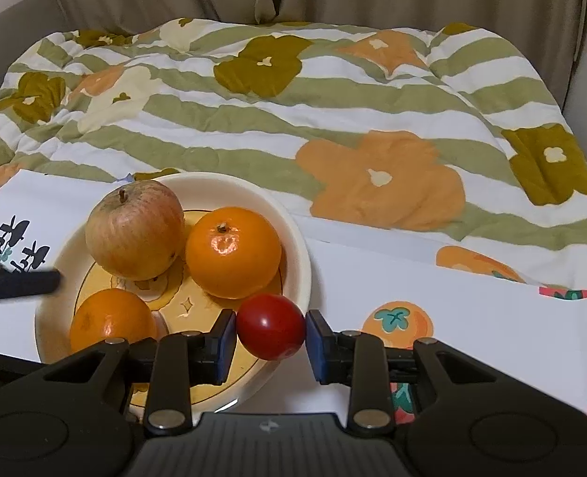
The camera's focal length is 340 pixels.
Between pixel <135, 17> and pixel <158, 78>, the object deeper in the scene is pixel <135, 17>.
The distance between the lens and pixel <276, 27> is 97 cm.
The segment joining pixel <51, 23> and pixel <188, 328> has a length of 169 cm.
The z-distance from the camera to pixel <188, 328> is 22 cm.
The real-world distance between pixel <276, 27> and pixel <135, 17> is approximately 73 cm.
